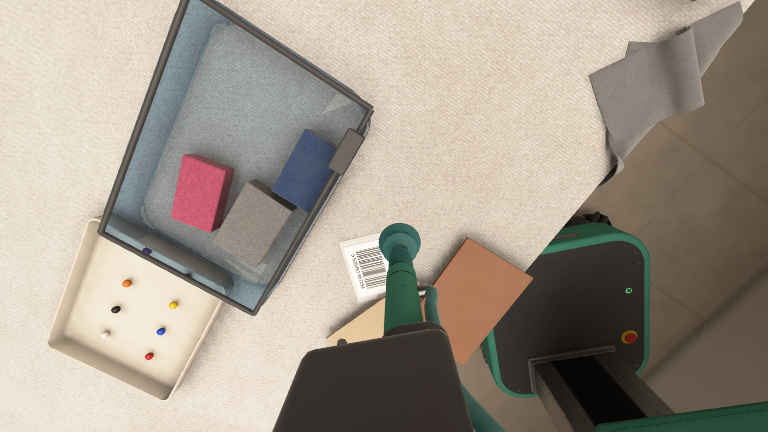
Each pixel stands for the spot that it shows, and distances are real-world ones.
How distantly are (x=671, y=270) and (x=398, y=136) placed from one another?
1.381 metres

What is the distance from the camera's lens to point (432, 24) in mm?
306

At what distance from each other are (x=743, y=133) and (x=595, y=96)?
120.0 centimetres

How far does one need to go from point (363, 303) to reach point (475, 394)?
1.232m

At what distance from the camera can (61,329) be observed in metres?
0.411

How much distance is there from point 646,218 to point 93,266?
4.976ft

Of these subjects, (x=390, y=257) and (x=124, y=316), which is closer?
(x=390, y=257)

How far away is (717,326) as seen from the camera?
3.784 ft

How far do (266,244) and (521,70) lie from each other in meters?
0.345

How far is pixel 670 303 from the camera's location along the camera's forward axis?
3.840ft

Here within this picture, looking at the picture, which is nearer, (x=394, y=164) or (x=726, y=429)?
(x=394, y=164)

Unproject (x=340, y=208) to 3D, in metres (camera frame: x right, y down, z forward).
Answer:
(-0.054, -0.009, 0.363)

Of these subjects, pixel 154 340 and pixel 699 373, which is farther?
pixel 699 373

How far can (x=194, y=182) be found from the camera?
1.094 feet

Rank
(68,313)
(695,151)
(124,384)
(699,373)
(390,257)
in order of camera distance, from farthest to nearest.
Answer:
1. (699,373)
2. (695,151)
3. (124,384)
4. (68,313)
5. (390,257)

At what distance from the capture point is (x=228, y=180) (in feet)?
1.126

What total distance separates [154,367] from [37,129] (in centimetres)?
34.5

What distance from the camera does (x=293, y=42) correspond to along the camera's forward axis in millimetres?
315

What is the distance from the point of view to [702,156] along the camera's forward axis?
39.99 inches

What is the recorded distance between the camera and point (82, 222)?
38.0 cm

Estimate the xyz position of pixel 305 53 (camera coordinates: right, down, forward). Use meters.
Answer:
(-0.085, -0.175, 0.317)

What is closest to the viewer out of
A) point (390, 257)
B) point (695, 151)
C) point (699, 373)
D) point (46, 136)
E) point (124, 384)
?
point (390, 257)

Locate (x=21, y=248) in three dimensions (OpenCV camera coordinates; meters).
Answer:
(-0.484, 0.043, 0.393)
